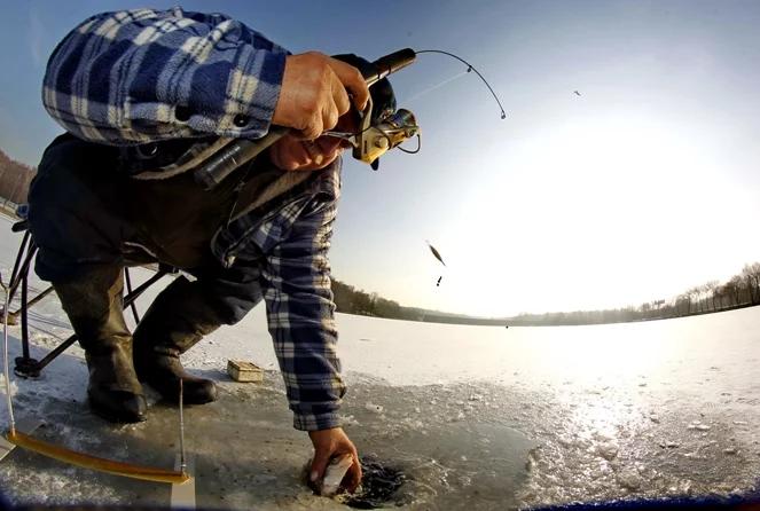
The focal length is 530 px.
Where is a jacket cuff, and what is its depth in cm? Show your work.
Position in the image: (260, 95)
Opposite edges: (247, 138), (275, 53)
Size in pixels = sqrt((275 - 247)^2 + (138 - 53)^2) = 89 px
True size: about 12.6 cm
Depth = focal length * true size / size in pixels = 530 * 12.6 / 89 = 75.0 cm
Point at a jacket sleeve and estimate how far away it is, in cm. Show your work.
Position in the image: (162, 78)
Opposite edges: (45, 80), (281, 76)
Size in pixels = sqrt((281 - 45)^2 + (80 - 76)^2) = 236 px
True size: about 33.4 cm
Depth = focal length * true size / size in pixels = 530 * 33.4 / 236 = 75.0 cm
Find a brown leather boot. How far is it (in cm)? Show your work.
Position in the image: (104, 343)
Opposite edges: (87, 270), (124, 422)
Size in pixels = sqrt((124 - 87)^2 + (422 - 270)^2) = 156 px
True size: about 33.9 cm
Depth = focal length * true size / size in pixels = 530 * 33.9 / 156 = 115.2 cm
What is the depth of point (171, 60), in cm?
73.5
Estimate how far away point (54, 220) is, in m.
1.101
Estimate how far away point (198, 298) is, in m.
1.481
